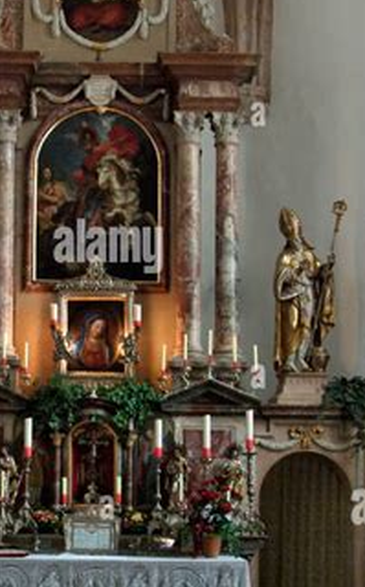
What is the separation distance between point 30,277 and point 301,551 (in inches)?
170

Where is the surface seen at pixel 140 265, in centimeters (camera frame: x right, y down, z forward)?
(-47, -32, 1606)

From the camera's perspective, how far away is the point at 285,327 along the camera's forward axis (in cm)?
1574

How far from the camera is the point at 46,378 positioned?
15748mm

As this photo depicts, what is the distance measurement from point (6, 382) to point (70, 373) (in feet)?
2.36

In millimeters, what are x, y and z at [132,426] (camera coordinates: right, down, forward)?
(-520, 1395, 15017)

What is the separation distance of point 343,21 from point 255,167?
2068 millimetres

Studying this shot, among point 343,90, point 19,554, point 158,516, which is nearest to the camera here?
point 19,554

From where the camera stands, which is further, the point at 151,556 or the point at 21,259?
the point at 21,259

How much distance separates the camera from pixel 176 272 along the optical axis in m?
15.9

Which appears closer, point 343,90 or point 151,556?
point 151,556

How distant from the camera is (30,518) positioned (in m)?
14.4

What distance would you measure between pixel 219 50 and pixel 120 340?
3.46 meters

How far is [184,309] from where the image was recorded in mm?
15694

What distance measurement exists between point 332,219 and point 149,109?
2.55m

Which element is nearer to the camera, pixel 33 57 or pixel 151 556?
pixel 151 556

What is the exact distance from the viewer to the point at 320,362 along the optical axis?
15677 mm

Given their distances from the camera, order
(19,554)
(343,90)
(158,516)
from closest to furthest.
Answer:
(19,554), (158,516), (343,90)

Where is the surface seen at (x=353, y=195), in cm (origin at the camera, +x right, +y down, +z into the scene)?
(199, -115, 1684)

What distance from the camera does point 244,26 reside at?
1794cm

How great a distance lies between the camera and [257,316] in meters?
17.3

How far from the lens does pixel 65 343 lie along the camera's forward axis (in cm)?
1550

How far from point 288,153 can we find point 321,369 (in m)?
3.21
